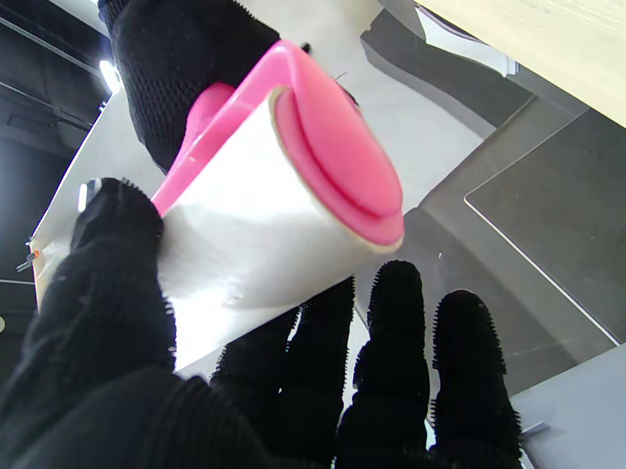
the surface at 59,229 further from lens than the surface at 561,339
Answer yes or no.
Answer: Yes.
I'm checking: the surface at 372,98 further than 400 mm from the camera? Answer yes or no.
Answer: Yes.
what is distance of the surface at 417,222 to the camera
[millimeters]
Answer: 537 mm.
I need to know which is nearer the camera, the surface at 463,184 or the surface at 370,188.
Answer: The surface at 370,188.
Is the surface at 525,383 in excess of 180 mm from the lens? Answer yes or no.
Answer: Yes.
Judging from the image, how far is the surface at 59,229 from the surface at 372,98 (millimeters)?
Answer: 1030 mm.
